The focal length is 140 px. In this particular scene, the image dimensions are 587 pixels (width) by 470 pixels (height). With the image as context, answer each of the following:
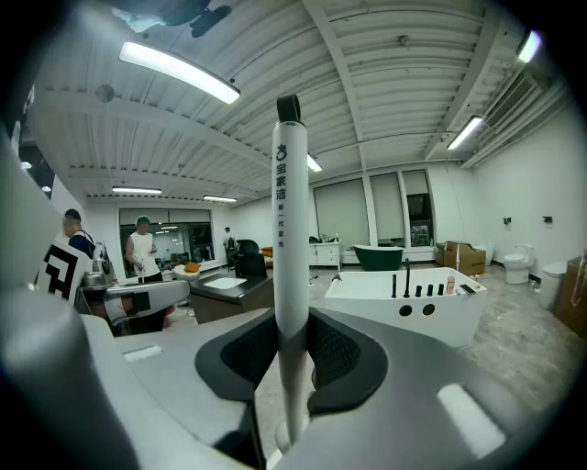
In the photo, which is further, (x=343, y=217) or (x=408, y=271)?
(x=343, y=217)

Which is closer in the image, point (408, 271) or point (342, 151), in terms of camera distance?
point (408, 271)

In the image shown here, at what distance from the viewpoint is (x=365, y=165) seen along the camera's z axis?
9.828ft

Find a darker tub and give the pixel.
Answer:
(377,256)

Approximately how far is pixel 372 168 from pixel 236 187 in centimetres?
404.6

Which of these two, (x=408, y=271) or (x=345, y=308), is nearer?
(x=408, y=271)

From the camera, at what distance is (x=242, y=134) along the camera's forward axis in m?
1.801

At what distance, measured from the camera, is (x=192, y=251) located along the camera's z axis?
4466 mm

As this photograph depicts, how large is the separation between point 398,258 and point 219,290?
347.4 centimetres

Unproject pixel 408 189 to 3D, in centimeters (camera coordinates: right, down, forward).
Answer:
(304.8, -125.1, 291.8)

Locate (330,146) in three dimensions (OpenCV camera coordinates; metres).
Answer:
(0.748, -1.813, 2.427)

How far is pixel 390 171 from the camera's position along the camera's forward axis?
3.031 m

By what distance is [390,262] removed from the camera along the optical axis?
2783mm

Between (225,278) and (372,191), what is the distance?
392.4 centimetres

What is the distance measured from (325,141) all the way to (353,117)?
86.1 centimetres

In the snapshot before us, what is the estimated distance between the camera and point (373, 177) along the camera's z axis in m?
3.316

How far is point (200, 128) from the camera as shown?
1.359 metres

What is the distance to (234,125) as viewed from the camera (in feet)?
5.124
